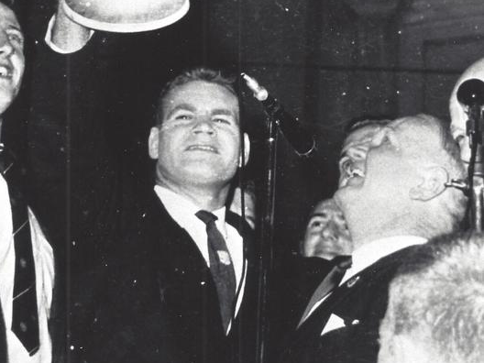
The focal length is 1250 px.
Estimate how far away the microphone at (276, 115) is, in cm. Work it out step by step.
Edges: (244, 73), (308, 155)
Actual size parallel to the image plane ≈ 23.8 cm
Size in pixels = √((308 - 244)² + (155 - 73)²) = 104 px
Depth = focal length · actual size / size in pixels = 1250 · 23.8 / 104 = 286.1 cm
